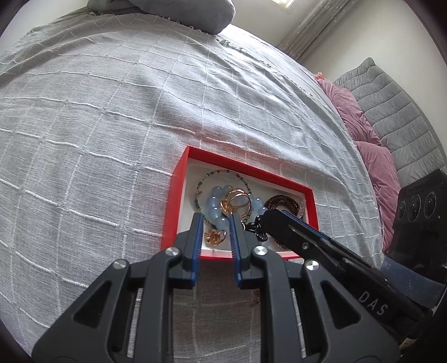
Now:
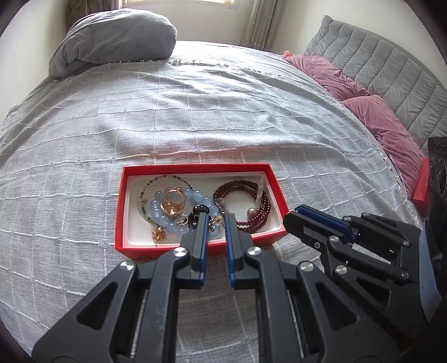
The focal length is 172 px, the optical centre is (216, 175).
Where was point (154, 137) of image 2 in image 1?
[202, 115]
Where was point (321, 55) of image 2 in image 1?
[350, 90]
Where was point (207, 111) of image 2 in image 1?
[253, 108]
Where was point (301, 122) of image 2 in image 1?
[324, 150]
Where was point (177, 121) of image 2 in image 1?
[225, 106]
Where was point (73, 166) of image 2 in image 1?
[95, 114]
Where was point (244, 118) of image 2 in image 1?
[283, 129]
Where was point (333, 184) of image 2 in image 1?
[337, 218]
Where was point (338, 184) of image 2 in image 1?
[340, 220]
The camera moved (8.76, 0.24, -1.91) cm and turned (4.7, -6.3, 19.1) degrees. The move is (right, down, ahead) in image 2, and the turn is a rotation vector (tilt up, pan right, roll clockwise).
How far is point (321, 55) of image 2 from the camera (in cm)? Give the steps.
Same point in image 1: (350, 90)
Lens distortion: too large to triangulate
Estimated depth ~ 102.1 cm
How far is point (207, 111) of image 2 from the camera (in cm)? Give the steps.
Same point in image 1: (253, 108)
Lens distortion: too large to triangulate
Estimated depth ~ 35.7 cm
